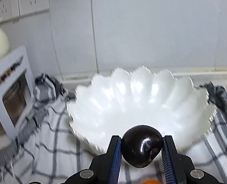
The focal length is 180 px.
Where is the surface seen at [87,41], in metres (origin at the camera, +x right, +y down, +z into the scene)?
(-0.068, -0.128, 0.437)

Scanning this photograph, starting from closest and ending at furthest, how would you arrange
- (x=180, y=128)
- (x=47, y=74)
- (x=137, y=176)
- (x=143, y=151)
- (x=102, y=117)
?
(x=143, y=151), (x=137, y=176), (x=180, y=128), (x=102, y=117), (x=47, y=74)

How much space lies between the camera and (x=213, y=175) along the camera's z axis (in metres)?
0.238

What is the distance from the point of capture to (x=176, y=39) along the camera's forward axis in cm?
42.9

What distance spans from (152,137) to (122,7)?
0.364m

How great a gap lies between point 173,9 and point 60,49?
0.302 m

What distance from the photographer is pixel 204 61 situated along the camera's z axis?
0.457 metres

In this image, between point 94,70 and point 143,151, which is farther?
point 94,70

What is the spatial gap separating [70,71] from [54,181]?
298 mm

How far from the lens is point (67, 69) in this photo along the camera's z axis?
18.91 inches

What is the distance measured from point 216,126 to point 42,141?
359mm

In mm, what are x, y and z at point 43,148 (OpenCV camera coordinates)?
(-141, 108, 323)

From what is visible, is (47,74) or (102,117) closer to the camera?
(102,117)

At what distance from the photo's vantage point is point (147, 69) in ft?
1.480

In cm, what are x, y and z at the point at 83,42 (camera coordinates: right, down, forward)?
(-7.7, -12.4, 43.9)

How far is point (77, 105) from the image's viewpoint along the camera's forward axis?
1.167 ft

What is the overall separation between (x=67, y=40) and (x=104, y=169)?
1.338 ft

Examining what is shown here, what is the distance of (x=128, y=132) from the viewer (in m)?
0.116

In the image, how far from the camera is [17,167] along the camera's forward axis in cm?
28.7

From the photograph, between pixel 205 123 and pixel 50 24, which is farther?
pixel 50 24

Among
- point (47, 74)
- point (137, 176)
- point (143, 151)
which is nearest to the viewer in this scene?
point (143, 151)

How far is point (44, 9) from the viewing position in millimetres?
390

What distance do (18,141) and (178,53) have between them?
0.443 metres
